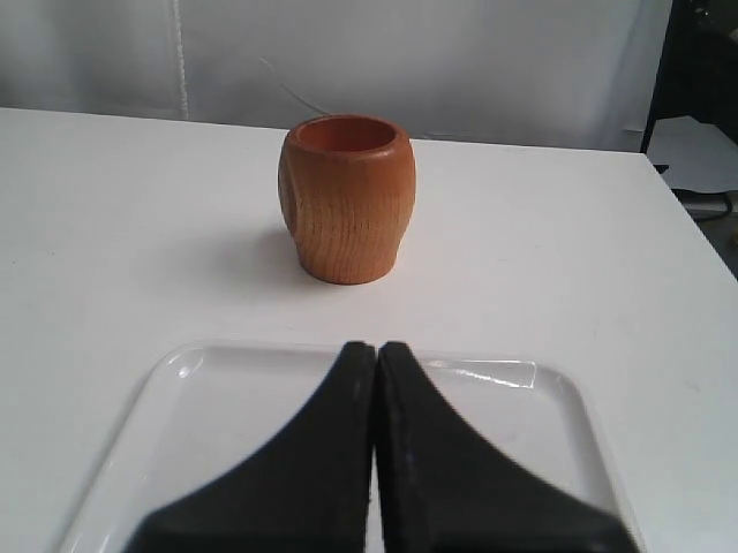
| the point at (213, 61) farther than the mortar at pixel (347, 198) by (cm) | 35 |
| the tray at pixel (507, 402) distance to camera (cm) | 35 |
| estimated depth of the point at (532, 416) (cm) | 34 |
| the point at (676, 404) depth (from camera) (cm) | 36 |
| the point at (105, 318) depth estimate (cm) | 40 |
| the point at (594, 150)/the point at (408, 292) closer to camera | point at (408, 292) |
